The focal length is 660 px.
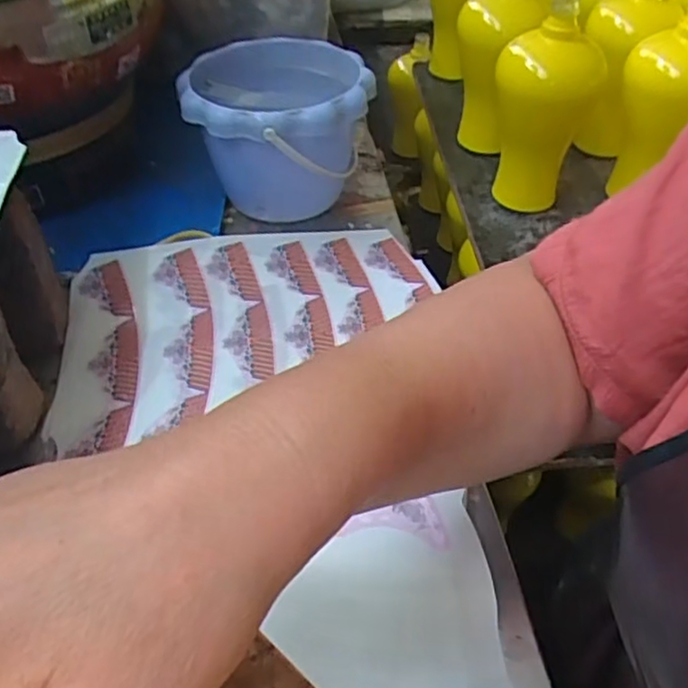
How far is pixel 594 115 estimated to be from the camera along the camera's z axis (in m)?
0.64

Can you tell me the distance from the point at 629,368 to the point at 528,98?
405 mm

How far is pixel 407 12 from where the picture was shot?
2018mm

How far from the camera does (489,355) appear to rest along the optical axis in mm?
254

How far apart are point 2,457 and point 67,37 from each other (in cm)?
27.8

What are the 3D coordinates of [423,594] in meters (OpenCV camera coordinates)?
(0.040, 0.124, 0.329)

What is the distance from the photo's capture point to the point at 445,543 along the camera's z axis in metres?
0.34

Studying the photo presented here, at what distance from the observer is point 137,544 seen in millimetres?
148

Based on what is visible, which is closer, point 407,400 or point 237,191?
point 407,400

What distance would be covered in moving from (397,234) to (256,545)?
435 millimetres

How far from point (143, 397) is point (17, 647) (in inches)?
12.29

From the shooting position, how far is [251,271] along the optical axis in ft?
1.71

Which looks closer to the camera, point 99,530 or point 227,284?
point 99,530

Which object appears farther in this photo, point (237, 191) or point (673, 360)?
point (237, 191)

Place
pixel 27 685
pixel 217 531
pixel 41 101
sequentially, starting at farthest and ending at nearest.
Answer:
pixel 41 101, pixel 217 531, pixel 27 685

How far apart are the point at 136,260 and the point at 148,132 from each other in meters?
0.24

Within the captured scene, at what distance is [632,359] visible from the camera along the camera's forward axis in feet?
0.87

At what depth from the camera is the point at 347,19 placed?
179.5 cm

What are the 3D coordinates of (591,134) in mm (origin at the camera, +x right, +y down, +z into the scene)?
(255, -215, 683)

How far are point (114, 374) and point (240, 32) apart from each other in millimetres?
439

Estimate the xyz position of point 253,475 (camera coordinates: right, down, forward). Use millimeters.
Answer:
(-23, 33, 168)

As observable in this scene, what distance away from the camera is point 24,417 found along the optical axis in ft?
1.31

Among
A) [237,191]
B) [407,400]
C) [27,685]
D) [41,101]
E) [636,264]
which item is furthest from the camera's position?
[237,191]
